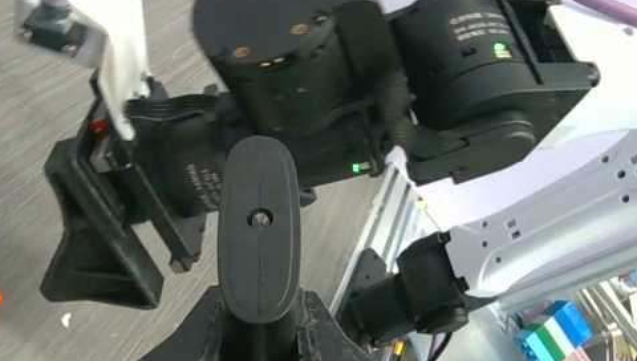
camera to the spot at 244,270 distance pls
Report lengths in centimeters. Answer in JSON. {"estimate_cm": 9.2}
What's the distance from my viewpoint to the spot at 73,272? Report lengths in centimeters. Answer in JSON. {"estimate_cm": 30.2}
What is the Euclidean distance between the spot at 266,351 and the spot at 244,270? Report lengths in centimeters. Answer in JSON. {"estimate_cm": 1.5}
